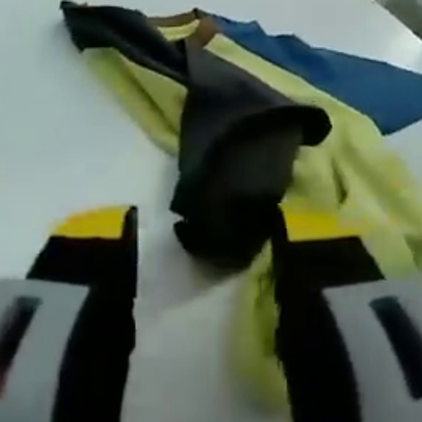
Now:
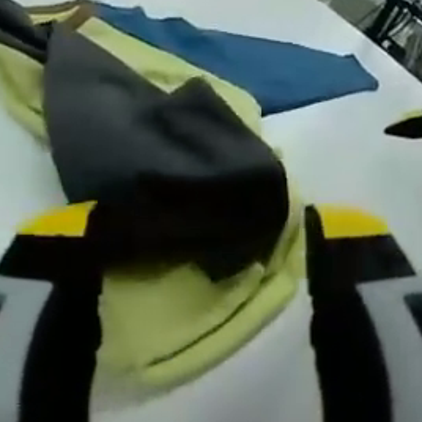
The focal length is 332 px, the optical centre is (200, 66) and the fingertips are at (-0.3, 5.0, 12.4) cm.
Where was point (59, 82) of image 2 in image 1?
[208, 105]
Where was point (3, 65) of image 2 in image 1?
[138, 82]
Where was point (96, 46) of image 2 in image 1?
[234, 66]
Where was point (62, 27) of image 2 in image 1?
[191, 44]
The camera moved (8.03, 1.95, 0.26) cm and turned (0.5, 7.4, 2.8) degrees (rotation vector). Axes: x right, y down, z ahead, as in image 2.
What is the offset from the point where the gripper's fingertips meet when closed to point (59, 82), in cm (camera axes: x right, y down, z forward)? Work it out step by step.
Same point in image 1: (208, 105)
Lens distortion: too large to triangulate
Depth ≈ 20.0 cm
Right of the camera ≈ -9.2 cm
Down from the camera ≈ 1.1 cm
From the fingertips = (right, down, depth) - fingertips = (-9.2, 1.1, 20.0) - (-0.3, 5.0, 12.4) = (-8.9, -3.9, 7.6) cm
Between the fingers? no
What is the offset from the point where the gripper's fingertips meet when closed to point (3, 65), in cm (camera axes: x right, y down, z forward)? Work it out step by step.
Same point in image 1: (138, 82)
Lens distortion: too large to triangulate
Depth ≈ 21.5 cm
Right of the camera ≈ -14.6 cm
Down from the camera ≈ -0.1 cm
From the fingertips = (right, down, depth) - fingertips = (-14.6, -0.1, 21.5) - (-0.3, 5.0, 12.4) = (-14.3, -5.1, 9.1) cm
Between the fingers? no
